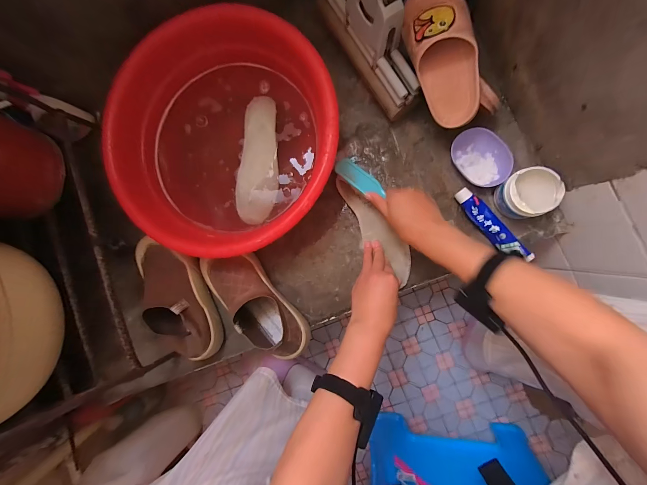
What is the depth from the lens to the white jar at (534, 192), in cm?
44.8
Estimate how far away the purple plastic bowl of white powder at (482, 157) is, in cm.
48.5
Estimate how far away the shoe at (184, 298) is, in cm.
51.3
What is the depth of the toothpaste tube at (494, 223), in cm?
48.2
